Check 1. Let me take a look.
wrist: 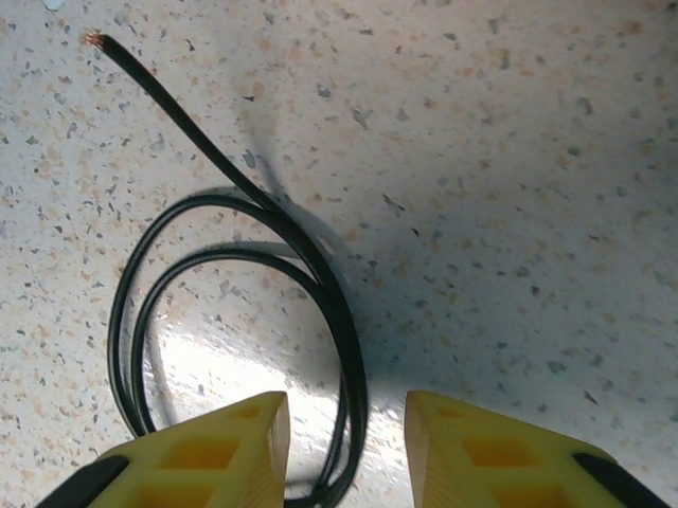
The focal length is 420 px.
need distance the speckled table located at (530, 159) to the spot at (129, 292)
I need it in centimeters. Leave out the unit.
11.6
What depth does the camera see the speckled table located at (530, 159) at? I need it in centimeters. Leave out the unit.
10.1
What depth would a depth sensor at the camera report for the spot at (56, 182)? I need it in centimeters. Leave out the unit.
12.1
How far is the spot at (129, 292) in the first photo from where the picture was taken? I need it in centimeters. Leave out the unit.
12.2
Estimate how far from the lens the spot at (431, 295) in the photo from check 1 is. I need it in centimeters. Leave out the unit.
10.9
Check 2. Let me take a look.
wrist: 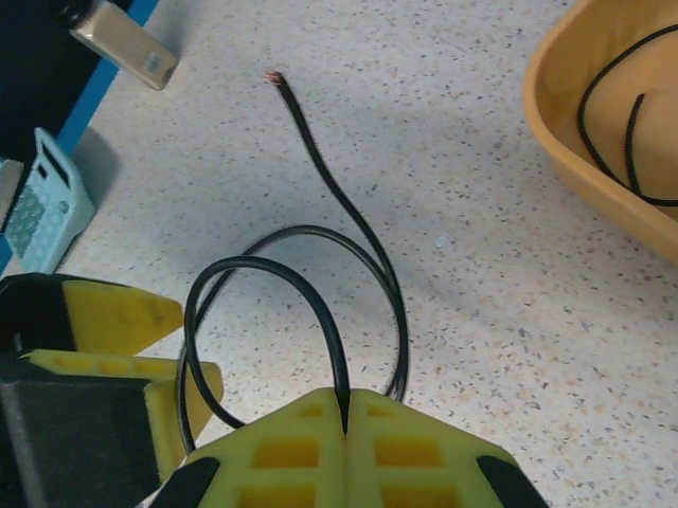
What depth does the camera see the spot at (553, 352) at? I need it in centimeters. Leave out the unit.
22.0
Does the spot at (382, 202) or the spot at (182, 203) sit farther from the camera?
spot at (182, 203)
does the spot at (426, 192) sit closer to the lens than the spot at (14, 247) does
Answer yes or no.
yes
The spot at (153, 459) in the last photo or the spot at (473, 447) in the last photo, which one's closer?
spot at (473, 447) in the last photo
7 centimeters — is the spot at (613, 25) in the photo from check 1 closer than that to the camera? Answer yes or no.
no
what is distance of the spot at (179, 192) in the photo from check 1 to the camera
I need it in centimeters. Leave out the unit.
11.6
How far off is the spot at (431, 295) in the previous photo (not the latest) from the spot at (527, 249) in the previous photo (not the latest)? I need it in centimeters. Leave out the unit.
2.6
